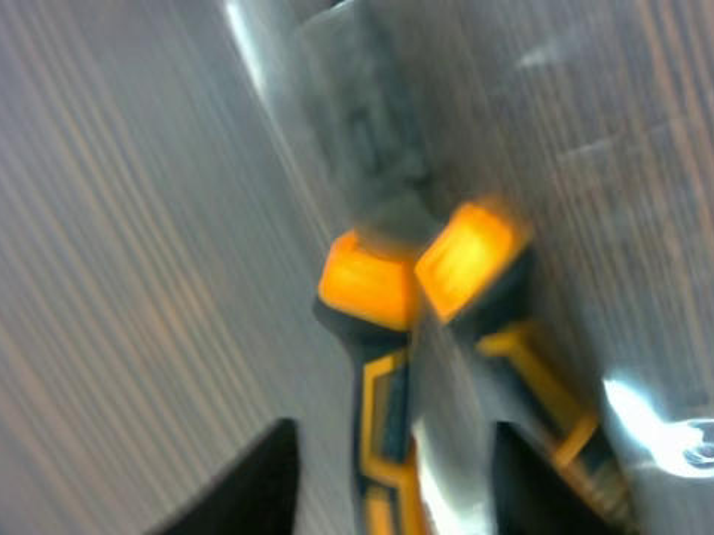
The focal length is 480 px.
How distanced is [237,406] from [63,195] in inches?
3.33

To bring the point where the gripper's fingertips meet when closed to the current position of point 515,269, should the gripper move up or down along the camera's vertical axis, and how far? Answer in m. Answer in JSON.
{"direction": "up", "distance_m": 0.034}

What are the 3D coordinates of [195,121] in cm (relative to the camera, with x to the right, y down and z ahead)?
(-4.2, -3.8, 12.8)

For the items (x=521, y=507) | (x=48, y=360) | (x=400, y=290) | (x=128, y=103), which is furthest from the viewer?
(x=48, y=360)

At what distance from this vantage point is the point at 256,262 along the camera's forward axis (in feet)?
0.45

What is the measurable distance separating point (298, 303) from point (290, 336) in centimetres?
1.1

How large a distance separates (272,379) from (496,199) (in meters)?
0.09

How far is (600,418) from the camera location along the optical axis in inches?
4.59

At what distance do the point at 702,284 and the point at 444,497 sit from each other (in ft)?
0.30

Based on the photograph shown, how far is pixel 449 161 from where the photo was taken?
108 mm

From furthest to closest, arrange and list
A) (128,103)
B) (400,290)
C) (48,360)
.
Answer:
(48,360), (128,103), (400,290)

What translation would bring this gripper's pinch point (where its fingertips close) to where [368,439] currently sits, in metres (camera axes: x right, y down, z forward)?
(-0.005, 0.004, 0.014)

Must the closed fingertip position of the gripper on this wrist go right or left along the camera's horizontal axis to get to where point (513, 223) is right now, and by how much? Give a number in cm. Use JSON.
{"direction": "right", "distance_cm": 2.8}

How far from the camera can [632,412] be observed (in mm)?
114

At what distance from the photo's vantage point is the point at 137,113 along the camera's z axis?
13.4cm

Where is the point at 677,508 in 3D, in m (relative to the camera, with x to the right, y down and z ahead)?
(0.084, 0.063, 0.118)

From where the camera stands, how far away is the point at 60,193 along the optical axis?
0.506ft

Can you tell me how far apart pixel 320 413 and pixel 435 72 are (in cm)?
10.2

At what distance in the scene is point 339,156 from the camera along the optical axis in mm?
117

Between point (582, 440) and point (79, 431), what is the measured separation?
183 millimetres

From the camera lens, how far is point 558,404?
108 mm

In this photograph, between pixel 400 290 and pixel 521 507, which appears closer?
pixel 521 507

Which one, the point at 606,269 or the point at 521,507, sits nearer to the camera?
the point at 521,507

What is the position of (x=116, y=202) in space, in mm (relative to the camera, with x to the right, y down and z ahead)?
(-70, -19, 148)

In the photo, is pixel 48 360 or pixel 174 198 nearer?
pixel 174 198

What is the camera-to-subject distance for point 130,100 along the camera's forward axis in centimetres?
13.3

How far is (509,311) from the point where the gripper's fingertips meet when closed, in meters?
0.04
